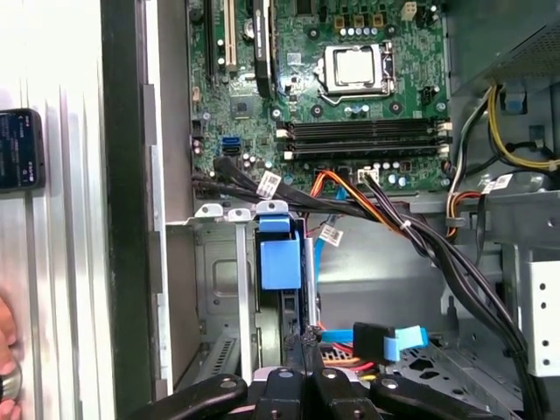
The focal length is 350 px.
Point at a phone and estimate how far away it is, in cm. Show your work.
Location: (17, 149)
Edge pixels: (23, 108), (23, 189)
Apparent span = 189 − 108 = 81 px
True span ≈ 7.8 cm
Depth = focal length × true span ÷ apparent span = 350 × 7.8 ÷ 81 = 33.7 cm
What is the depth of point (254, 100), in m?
0.33
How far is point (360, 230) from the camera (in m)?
0.34
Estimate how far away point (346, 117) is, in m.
0.33
